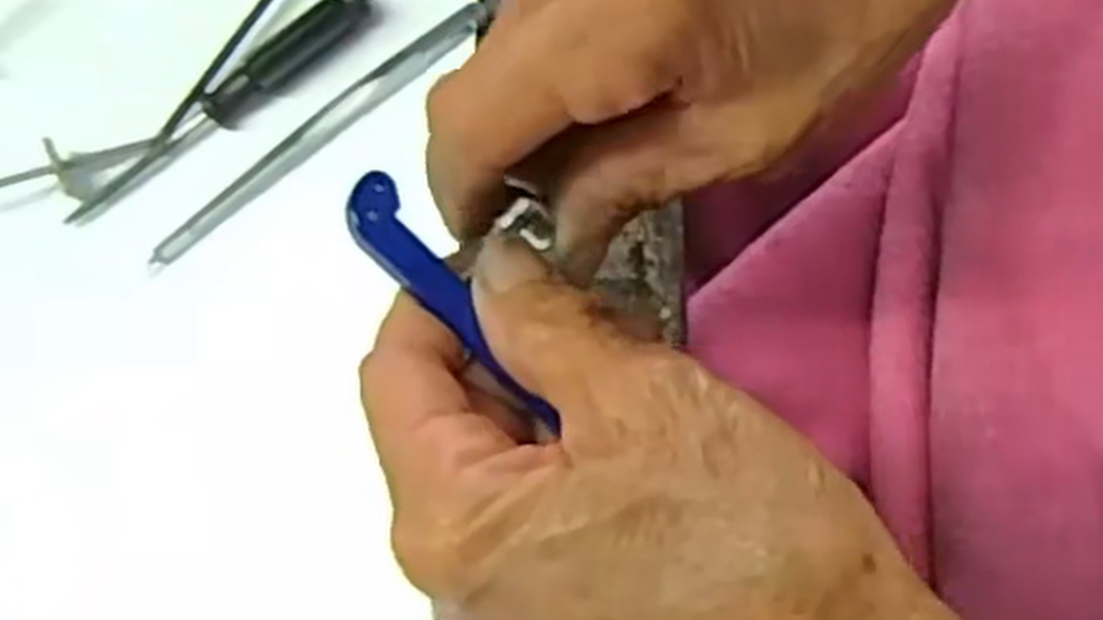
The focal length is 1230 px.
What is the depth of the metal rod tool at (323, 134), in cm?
31.4
